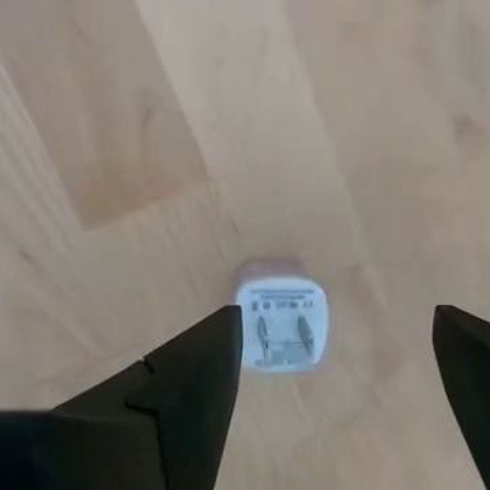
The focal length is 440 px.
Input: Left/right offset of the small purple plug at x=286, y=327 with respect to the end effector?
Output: Roughly 0.013m to the left.
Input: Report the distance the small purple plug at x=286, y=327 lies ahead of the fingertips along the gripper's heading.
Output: Still 0.020m.
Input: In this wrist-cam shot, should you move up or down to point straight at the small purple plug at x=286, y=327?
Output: The gripper should go down.
